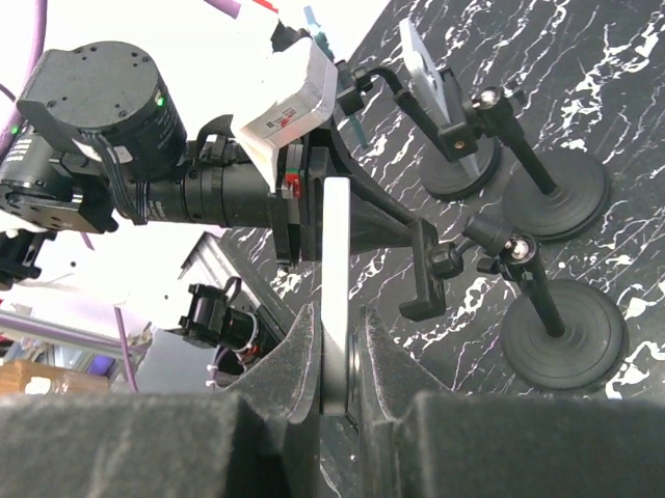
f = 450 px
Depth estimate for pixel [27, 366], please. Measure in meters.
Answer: 0.859 meters
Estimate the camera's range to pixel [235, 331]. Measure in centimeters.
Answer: 69.9 centimeters
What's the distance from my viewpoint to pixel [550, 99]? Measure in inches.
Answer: 21.5 inches
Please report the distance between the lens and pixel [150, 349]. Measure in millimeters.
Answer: 957 millimeters
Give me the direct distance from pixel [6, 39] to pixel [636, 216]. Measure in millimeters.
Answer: 876 millimeters
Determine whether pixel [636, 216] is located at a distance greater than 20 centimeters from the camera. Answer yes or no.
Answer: yes
